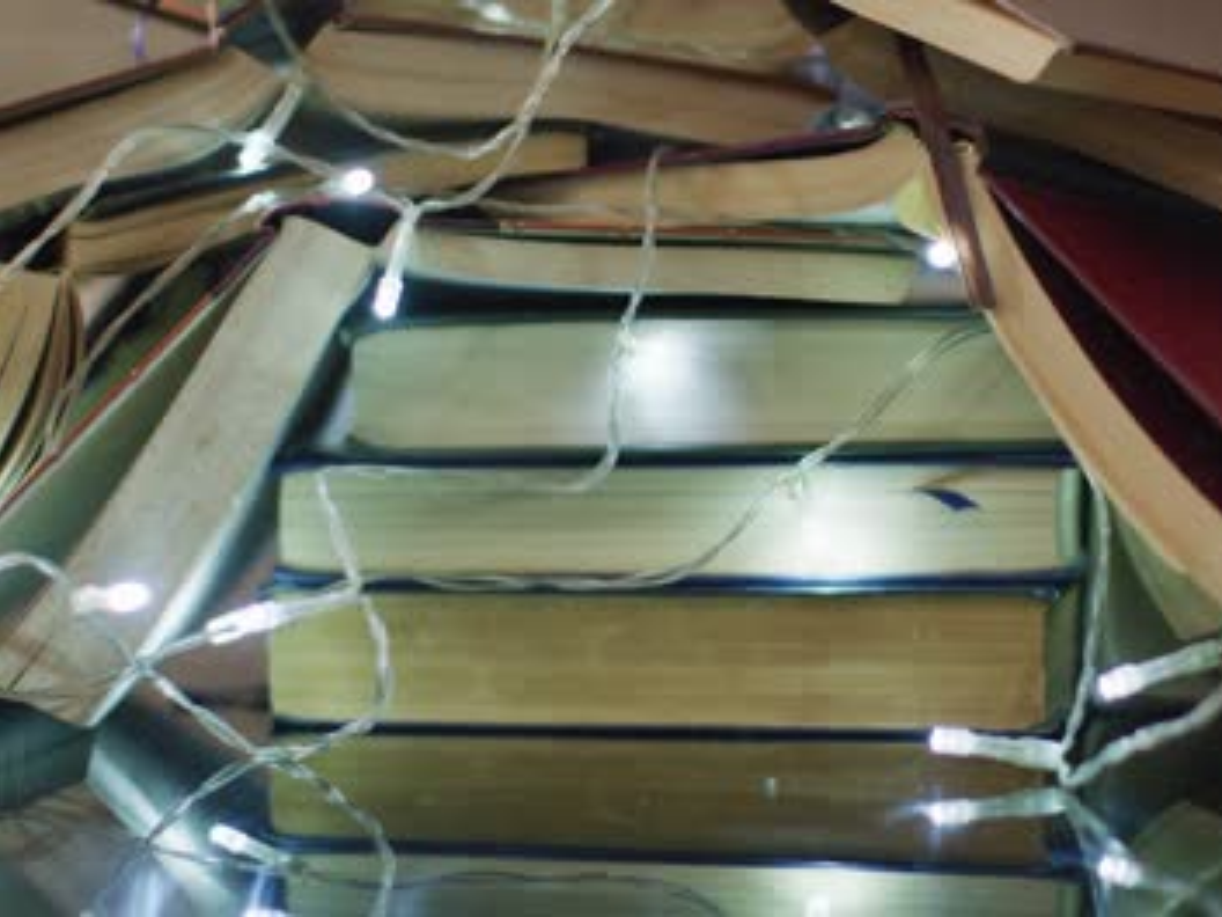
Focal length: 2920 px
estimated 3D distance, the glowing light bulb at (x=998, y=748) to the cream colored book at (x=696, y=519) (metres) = 0.10
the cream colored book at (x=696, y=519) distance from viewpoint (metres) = 0.75
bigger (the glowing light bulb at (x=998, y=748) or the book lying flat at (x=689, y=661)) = book lying flat
